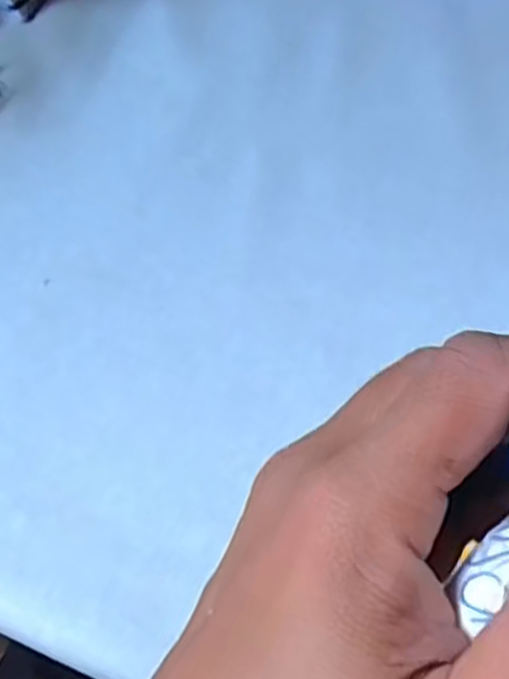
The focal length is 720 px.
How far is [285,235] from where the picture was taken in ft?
1.43

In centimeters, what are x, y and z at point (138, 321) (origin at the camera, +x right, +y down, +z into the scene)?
(-6.5, -1.1, 40.4)

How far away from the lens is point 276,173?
0.46 m

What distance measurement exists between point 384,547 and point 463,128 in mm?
394

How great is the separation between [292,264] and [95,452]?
154mm

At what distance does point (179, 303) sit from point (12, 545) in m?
0.15

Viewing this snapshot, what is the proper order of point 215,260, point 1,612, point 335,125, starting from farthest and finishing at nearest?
point 335,125, point 215,260, point 1,612

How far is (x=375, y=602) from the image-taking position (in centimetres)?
13.1

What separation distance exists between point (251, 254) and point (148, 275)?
6.2 centimetres

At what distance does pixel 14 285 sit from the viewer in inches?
16.20

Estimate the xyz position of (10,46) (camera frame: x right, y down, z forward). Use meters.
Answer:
(-0.177, -0.212, 0.493)

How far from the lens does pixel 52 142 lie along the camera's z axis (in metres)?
0.46

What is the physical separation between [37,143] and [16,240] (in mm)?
77

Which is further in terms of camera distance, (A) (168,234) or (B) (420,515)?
(A) (168,234)

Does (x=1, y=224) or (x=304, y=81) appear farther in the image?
(x=304, y=81)

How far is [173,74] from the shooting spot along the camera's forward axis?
0.50 m

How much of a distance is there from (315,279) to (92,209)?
0.14 m

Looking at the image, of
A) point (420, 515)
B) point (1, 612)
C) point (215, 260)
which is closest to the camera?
point (420, 515)

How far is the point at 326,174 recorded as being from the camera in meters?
0.46

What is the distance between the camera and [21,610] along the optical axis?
1.139ft

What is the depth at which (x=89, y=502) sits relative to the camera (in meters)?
0.36

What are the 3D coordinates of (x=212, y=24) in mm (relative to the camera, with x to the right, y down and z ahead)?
(-32, -242, 528)

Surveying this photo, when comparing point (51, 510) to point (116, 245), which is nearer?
point (51, 510)
